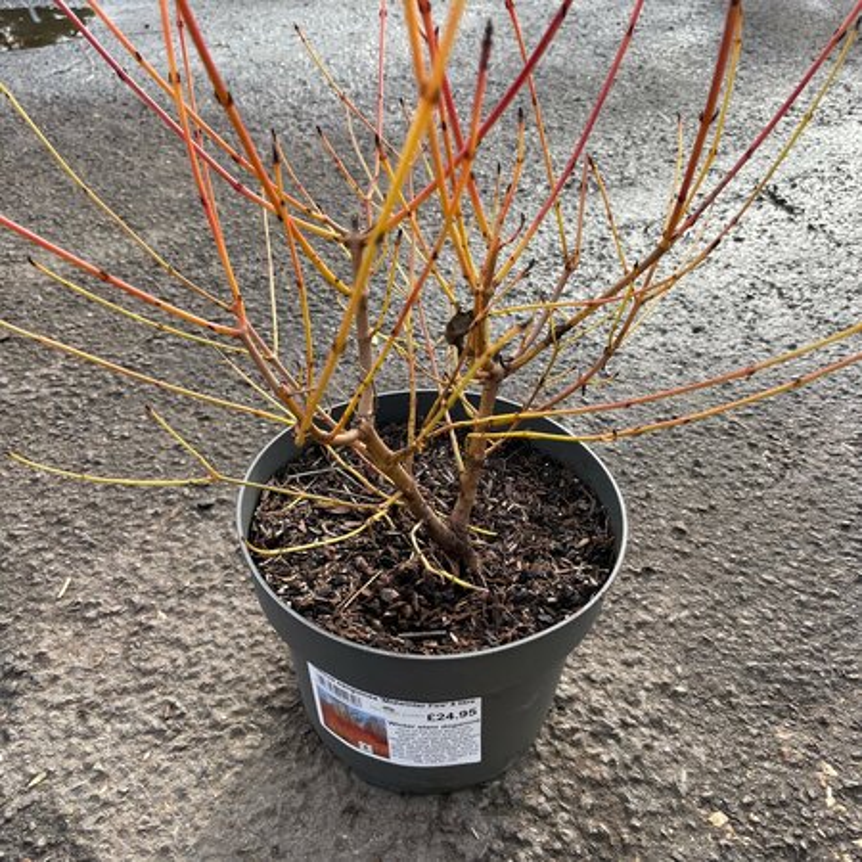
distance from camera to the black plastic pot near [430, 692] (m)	0.765
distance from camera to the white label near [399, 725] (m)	0.797
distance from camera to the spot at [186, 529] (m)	1.053
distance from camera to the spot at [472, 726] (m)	0.804
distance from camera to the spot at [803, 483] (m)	1.100
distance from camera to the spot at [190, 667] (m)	0.948
